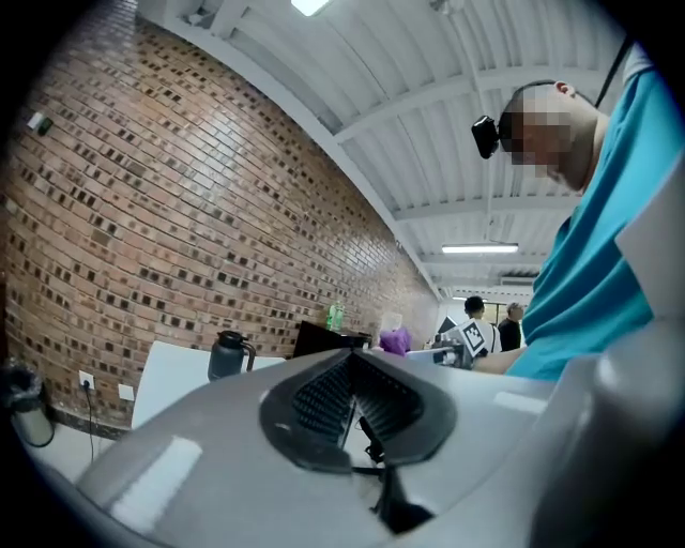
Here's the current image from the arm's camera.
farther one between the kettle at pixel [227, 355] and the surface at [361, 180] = the surface at [361, 180]
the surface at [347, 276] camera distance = 5 feet
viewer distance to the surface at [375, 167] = 6 feet
